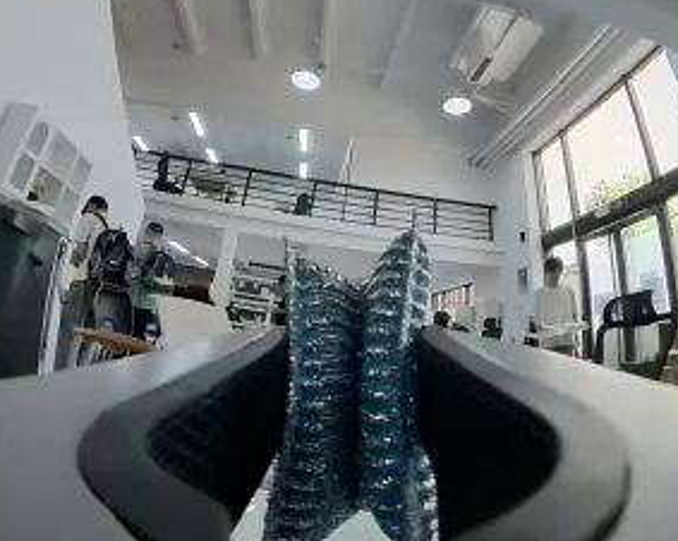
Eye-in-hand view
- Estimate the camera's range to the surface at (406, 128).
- Around 619.8cm.
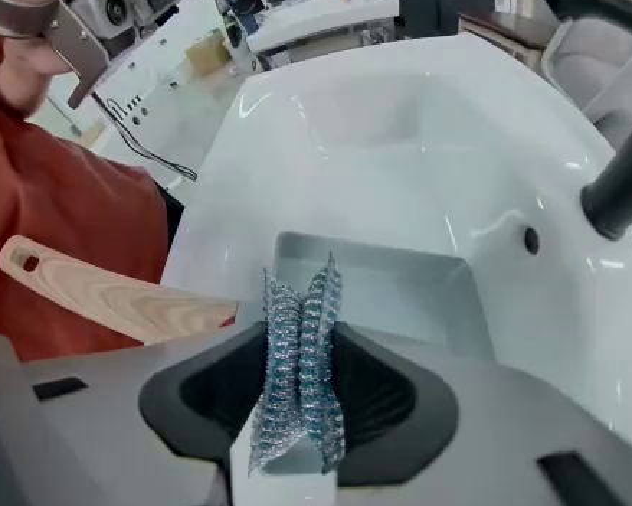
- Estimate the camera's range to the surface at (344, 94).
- Around 24.4cm.
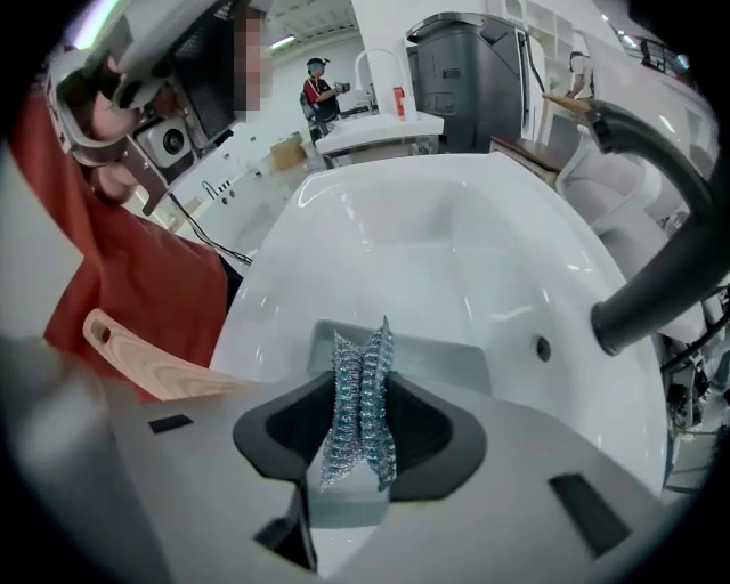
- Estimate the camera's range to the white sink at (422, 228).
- Around 26.4cm.
